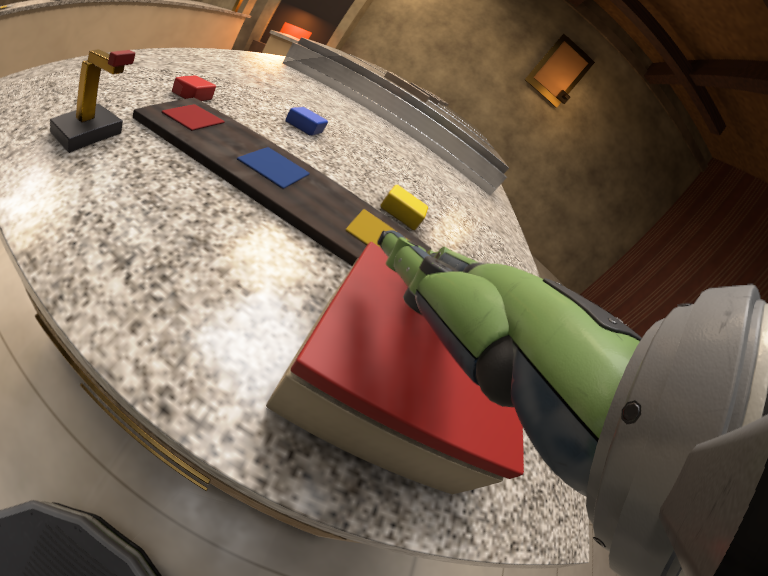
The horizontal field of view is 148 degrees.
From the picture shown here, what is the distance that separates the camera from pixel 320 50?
94.4 centimetres

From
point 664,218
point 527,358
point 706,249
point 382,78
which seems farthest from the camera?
point 664,218

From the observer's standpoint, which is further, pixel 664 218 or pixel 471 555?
pixel 664 218

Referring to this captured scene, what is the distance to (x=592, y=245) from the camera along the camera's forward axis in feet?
14.915

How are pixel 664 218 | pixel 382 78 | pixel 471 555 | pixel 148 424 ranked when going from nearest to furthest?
pixel 148 424 < pixel 471 555 < pixel 382 78 < pixel 664 218

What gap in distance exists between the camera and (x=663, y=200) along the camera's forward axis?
3585 mm

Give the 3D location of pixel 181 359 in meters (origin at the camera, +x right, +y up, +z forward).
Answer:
(-0.146, -0.051, 0.176)

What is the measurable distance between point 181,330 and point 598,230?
5.906 m

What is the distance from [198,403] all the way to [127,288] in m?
0.112

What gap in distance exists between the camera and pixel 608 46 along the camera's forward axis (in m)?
2.567

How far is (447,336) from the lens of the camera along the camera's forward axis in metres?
0.095

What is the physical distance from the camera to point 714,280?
2.305 meters

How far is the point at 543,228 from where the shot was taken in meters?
4.676

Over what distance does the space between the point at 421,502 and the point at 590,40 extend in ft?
18.446

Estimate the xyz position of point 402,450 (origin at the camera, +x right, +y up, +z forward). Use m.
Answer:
(0.012, -0.108, 0.178)

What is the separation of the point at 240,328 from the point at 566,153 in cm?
523.5

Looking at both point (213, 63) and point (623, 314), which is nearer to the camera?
point (213, 63)

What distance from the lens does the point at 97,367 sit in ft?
0.427

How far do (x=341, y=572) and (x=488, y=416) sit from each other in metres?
1.123

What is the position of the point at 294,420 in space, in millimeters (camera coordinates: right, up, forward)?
(-63, -94, 191)

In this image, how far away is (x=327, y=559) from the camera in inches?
29.61

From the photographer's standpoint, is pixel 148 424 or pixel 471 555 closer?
pixel 148 424

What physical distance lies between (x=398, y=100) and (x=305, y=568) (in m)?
1.782
